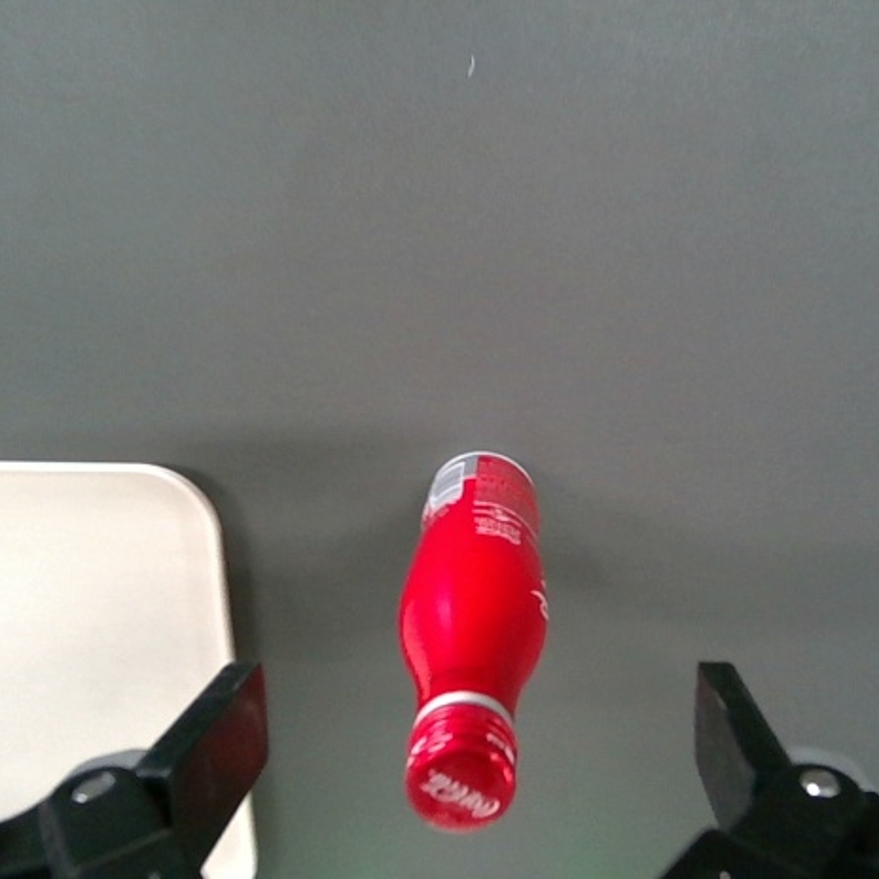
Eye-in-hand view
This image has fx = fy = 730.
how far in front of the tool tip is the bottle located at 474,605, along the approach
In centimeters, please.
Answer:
Around 7.1 centimeters forward.
